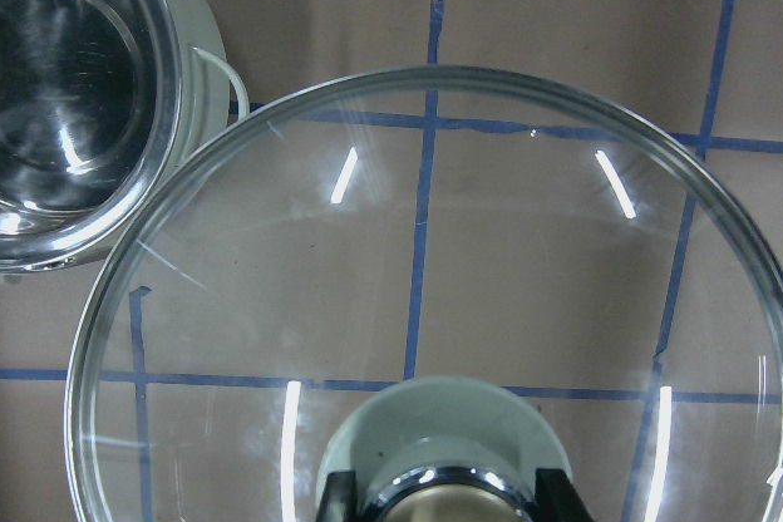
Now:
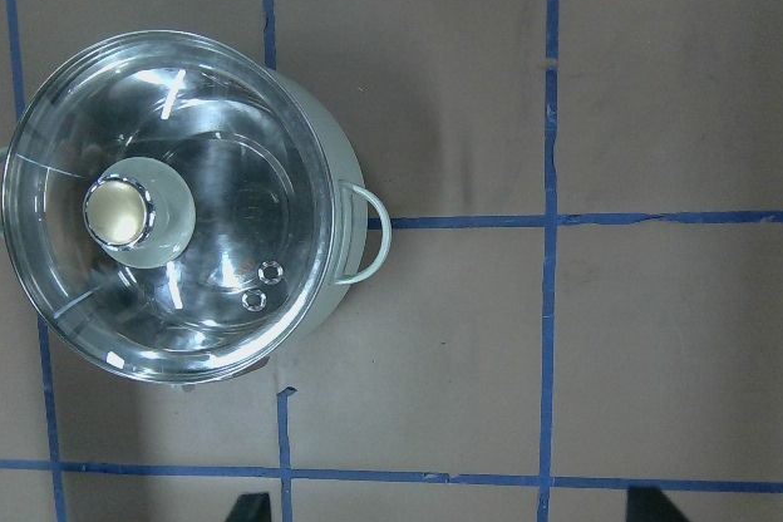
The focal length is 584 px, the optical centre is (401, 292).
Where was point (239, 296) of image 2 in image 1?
[79, 179]
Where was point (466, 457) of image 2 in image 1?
[331, 363]
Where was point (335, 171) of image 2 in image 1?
[185, 32]
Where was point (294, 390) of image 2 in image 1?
[148, 290]
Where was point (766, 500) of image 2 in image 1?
[609, 406]
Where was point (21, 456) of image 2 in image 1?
out of view
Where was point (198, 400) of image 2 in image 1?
[35, 298]
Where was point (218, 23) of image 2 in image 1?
out of view
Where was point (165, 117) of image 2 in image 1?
out of view
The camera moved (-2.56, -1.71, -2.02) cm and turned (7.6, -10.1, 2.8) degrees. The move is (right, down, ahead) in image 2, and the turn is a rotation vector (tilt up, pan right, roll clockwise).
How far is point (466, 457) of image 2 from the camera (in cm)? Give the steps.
In image 1: (331, 363)
Lens distortion: small
Corrected for the turn = (331, 363) rotated by (-7.6, 10.1, -2.8) degrees = (440, 444)
Parallax in x = 440 - 466 = -26 px
Pixels from centre = 440 - 401 = 39 px
Depth = (focal length * move right - pixels from centre * move ahead) / parallax = (584 * (-2.56) - 39 * (-2.02)) / (-26) = (-1495.04 - (-78.78)) / (-26) = -1416.26 / (-26) = 54.5 cm
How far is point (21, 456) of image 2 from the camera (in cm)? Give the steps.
In image 1: out of view, so can't triangulate
Estimated depth ~ 59.0 cm
